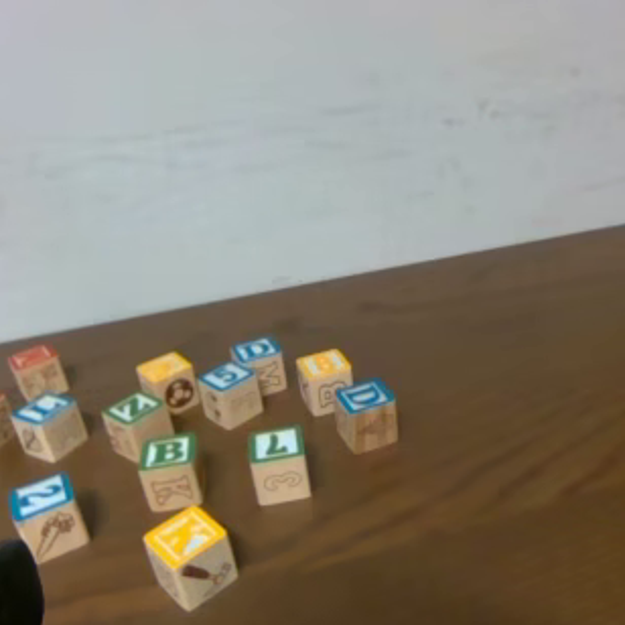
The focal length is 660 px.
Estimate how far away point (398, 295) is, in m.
0.60
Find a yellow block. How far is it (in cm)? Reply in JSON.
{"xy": [191, 530], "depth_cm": 31.0}
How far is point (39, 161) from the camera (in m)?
0.52
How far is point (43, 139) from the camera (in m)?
0.52
